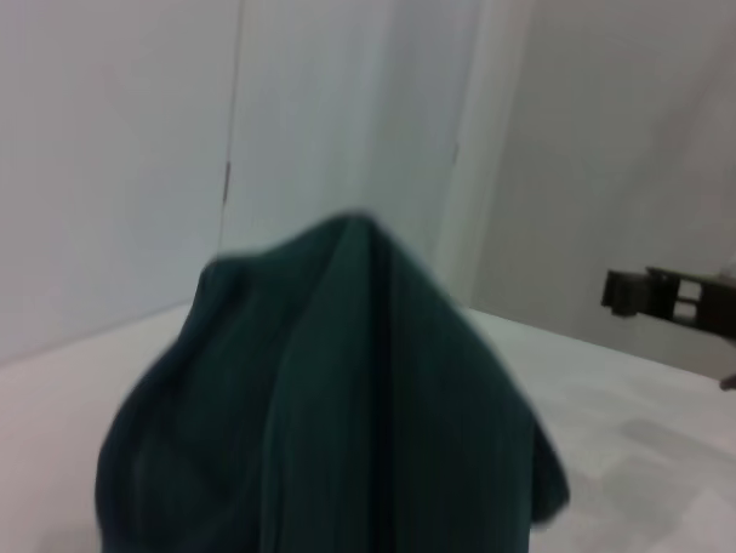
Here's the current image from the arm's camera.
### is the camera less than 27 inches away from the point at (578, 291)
nope

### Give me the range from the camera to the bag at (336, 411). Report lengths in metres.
about 0.230 metres

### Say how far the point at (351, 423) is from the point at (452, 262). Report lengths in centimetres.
about 126.8 centimetres

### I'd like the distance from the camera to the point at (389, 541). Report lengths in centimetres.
about 22.4 centimetres

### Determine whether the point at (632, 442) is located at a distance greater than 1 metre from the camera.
nope

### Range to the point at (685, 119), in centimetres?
about 145.6 centimetres

